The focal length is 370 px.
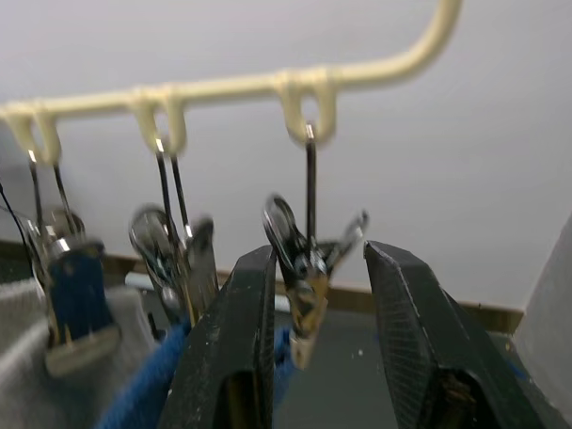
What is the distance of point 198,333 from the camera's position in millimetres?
68

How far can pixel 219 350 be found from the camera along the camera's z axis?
0.063 metres

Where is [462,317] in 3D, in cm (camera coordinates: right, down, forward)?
(3.3, 1.9, 6.8)

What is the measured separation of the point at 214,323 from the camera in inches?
2.71

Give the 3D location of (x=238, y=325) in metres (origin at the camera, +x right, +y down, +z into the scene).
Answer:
(-0.009, 0.020, 0.067)

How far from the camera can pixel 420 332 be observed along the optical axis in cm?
6.6

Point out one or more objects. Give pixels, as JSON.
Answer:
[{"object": "endmost clip", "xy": [307, 250]}]

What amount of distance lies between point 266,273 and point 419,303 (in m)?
0.033

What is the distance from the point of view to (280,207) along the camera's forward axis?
13.0 centimetres

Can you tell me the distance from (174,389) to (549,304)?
99.7 centimetres

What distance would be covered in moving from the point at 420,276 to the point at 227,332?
0.136 feet

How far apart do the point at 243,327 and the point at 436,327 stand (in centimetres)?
3.5

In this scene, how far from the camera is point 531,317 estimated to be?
2.887 feet

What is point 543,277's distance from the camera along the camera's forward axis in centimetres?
84.0

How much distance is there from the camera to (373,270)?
9.9 cm
